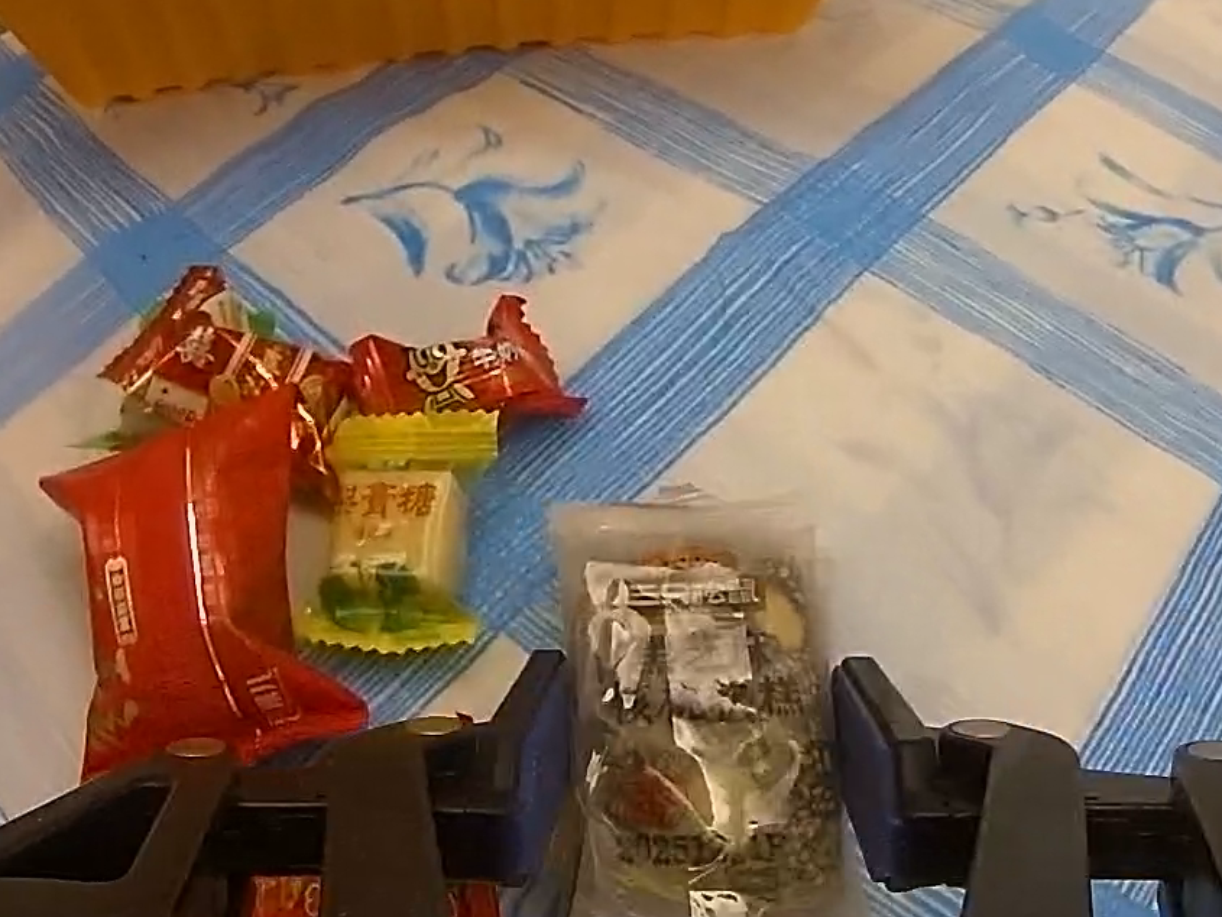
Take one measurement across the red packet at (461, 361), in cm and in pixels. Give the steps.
Actual size ≈ 3.8 cm
Endpoints: (350, 370), (550, 354)
Size in pixels = √((550 - 350)² + (370 - 354)²) = 201 px
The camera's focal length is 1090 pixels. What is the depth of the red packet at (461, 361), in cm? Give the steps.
Depth = focal length · actual size / size in pixels = 1090 · 3.8 / 201 = 20.6 cm
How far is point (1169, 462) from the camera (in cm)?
20.7
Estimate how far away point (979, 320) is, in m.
0.228
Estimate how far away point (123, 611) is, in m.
0.147
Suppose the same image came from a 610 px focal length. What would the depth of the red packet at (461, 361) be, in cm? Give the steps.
Depth = focal length · actual size / size in pixels = 610 · 3.8 / 201 = 11.5 cm
